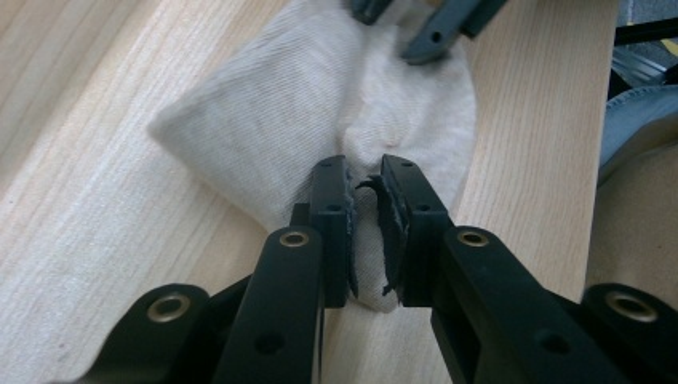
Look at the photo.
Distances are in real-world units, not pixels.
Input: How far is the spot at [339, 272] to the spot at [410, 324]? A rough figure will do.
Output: 50 millimeters
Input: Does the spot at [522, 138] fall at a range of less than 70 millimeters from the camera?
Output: no
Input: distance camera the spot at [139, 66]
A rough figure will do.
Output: 118 millimeters
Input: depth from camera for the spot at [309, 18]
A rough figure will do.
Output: 92 millimeters
